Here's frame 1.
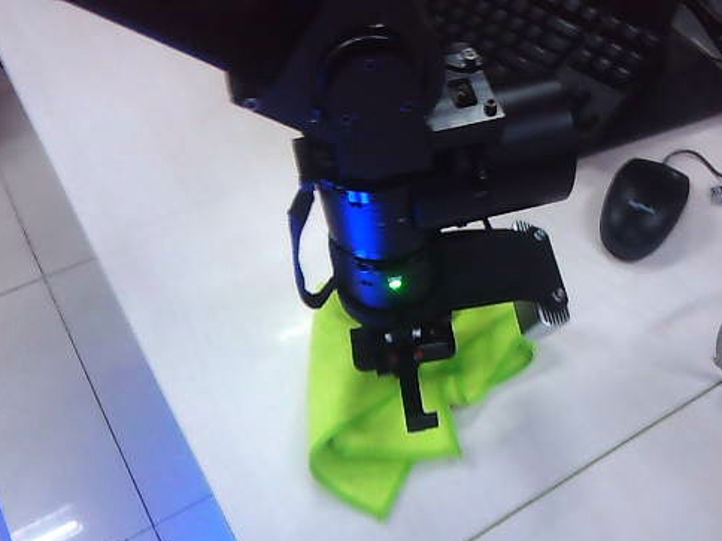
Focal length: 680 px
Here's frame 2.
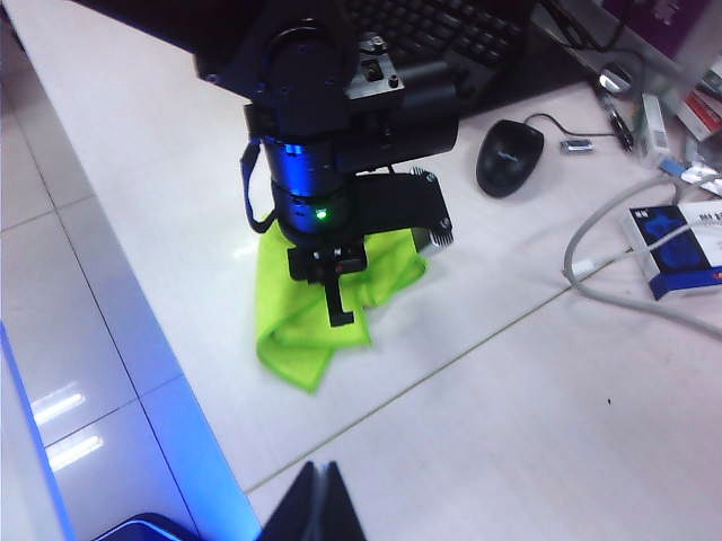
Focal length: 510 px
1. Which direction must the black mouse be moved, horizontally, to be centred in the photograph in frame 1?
left
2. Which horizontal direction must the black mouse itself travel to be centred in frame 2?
left
